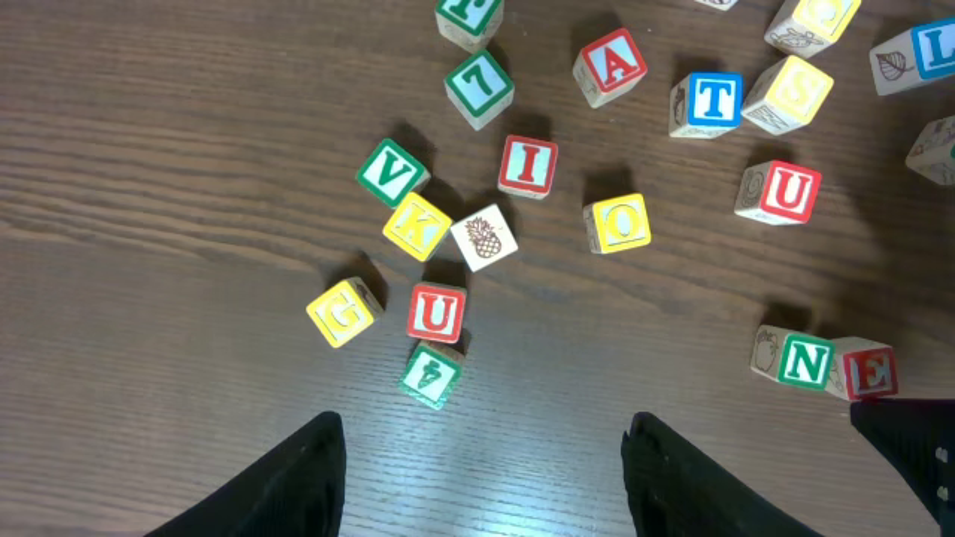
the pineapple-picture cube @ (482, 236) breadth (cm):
3.0
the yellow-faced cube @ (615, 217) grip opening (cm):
3.3
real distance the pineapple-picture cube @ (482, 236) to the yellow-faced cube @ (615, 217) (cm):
7.7
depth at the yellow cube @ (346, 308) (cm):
28.1
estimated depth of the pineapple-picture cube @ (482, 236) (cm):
27.8
